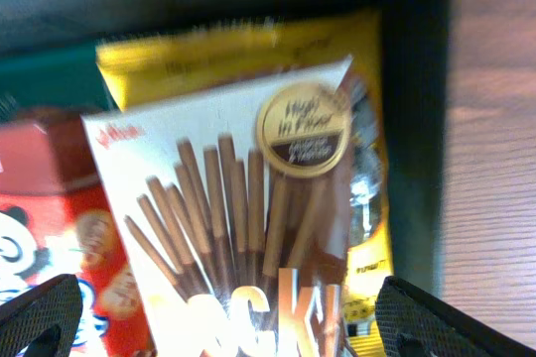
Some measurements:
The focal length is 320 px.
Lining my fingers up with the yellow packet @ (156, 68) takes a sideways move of 24 millimetres left.
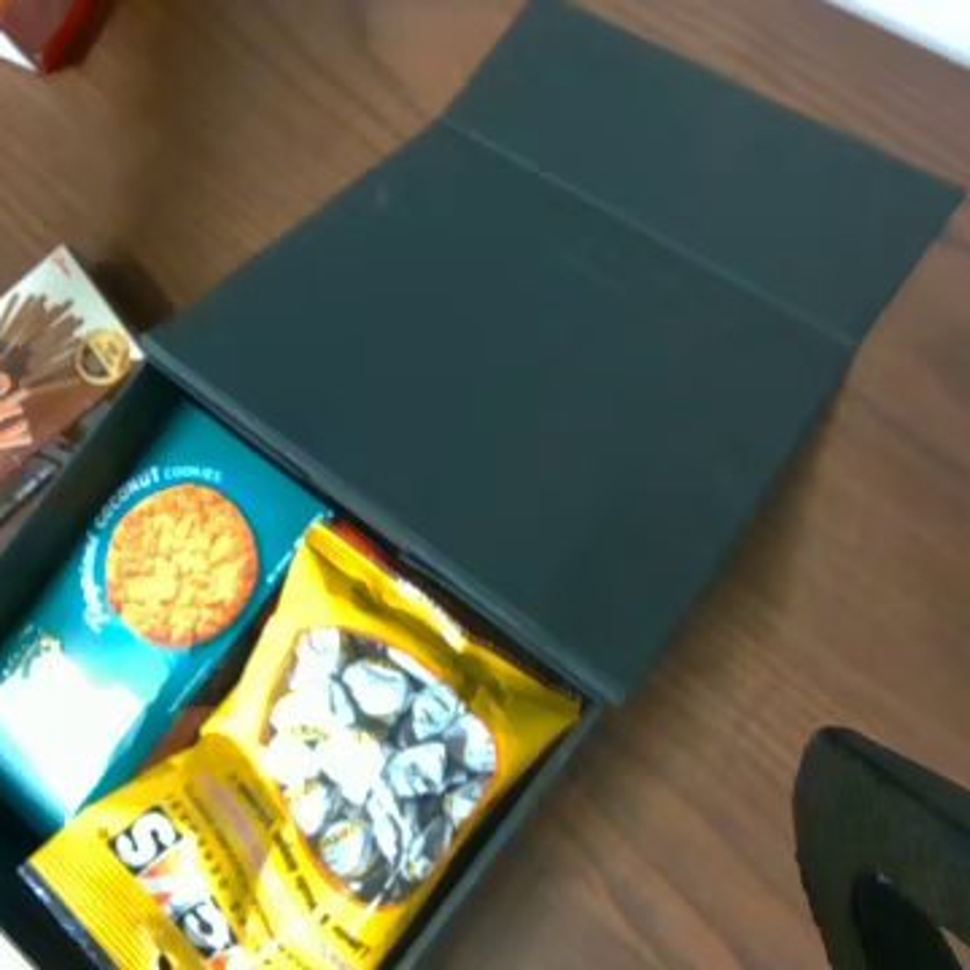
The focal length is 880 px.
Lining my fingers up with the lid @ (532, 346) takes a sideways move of 62 millimetres right.
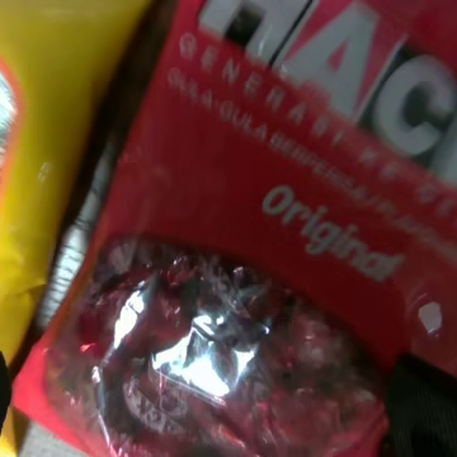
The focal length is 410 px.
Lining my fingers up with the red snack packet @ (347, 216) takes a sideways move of 31 millimetres right.
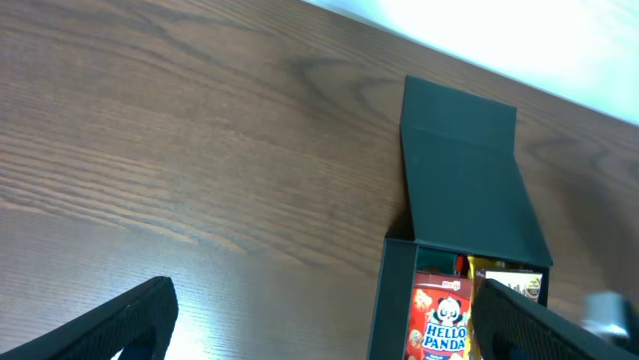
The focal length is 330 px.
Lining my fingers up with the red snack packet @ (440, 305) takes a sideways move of 132 millimetres right.
